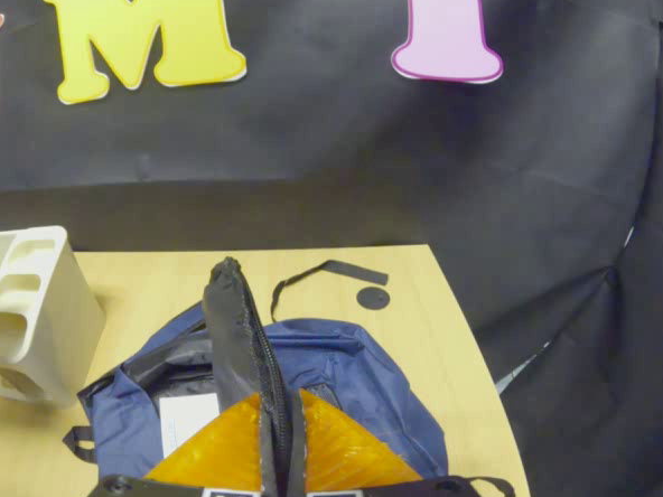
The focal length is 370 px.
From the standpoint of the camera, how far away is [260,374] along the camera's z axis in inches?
5.51

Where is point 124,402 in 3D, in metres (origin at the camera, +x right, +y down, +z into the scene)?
(-0.253, 0.219, 0.370)

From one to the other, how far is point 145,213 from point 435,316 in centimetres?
57.1

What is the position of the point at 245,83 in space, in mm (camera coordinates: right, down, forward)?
(-122, -290, 504)

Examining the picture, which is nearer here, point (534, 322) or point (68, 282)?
point (68, 282)

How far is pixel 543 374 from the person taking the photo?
780 millimetres

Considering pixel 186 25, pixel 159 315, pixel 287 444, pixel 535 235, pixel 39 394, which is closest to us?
pixel 287 444

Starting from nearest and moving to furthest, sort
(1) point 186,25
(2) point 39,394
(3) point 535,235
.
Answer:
1. (2) point 39,394
2. (1) point 186,25
3. (3) point 535,235

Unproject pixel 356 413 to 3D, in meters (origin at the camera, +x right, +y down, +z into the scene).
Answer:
(0.034, 0.205, 0.371)

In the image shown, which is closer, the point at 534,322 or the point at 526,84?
the point at 526,84

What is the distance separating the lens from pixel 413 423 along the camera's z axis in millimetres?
369

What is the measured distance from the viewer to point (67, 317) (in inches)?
16.30

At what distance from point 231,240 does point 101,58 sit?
1.527 ft

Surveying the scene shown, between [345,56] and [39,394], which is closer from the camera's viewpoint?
[39,394]

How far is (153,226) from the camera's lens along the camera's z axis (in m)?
0.666

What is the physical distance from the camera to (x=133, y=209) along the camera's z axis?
633mm

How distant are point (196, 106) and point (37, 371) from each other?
49.5cm

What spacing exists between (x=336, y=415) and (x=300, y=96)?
52.4 cm

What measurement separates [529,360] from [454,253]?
1.439 feet

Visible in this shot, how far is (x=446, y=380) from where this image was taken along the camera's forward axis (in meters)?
0.484

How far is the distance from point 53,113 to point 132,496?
0.736 metres

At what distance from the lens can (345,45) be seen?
1.545 ft

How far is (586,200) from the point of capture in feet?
2.005
